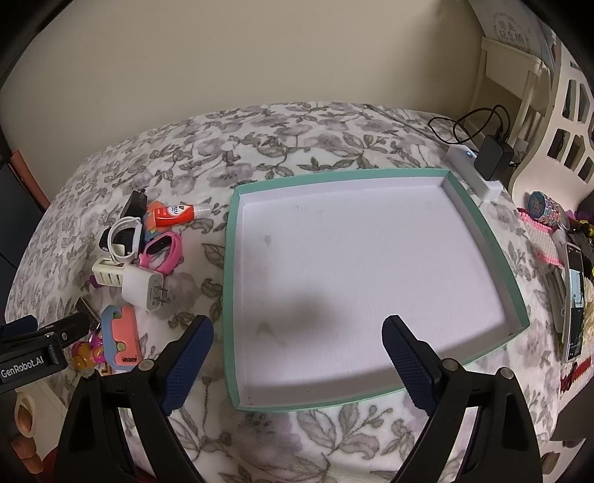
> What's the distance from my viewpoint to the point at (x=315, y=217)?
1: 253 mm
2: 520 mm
1
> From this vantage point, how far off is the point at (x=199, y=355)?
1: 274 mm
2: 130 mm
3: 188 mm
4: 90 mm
4
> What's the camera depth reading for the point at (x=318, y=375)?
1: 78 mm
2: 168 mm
2
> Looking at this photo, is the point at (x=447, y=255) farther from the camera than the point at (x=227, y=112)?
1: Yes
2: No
2
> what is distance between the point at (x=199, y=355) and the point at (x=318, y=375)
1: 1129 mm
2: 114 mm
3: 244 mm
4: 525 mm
2
